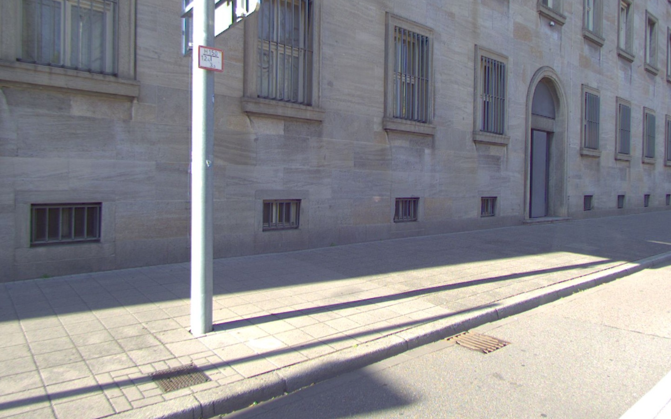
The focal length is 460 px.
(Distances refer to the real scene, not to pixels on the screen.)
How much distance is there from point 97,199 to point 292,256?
3.03 meters

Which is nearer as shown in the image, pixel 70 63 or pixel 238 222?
pixel 70 63

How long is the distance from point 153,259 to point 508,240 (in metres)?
7.35

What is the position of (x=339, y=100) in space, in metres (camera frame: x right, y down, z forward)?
(0.08, -2.04, 8.87)

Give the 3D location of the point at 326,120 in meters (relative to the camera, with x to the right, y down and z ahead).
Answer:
(-0.17, -1.62, 8.69)

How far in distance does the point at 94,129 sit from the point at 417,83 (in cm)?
713

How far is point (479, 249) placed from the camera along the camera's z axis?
9129 mm

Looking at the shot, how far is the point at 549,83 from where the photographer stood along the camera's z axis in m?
14.9

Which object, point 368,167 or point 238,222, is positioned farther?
point 368,167

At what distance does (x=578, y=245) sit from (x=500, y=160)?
342cm

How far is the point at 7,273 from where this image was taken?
18.5 feet

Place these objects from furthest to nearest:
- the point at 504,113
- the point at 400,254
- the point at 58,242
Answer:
the point at 504,113
the point at 400,254
the point at 58,242

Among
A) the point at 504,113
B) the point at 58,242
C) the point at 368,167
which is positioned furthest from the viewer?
the point at 504,113

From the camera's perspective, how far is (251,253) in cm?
774

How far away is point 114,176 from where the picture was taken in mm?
6377

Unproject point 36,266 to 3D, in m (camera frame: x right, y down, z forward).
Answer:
(-3.74, 0.68, 5.83)

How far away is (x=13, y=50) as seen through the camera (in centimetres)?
550

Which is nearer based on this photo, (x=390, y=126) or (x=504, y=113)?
(x=390, y=126)

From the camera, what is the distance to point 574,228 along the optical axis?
42.2 feet

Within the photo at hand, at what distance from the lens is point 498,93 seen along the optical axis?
41.8 feet

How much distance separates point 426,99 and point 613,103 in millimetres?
11351

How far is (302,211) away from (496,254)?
3.68m

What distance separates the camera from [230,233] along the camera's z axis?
7534 millimetres
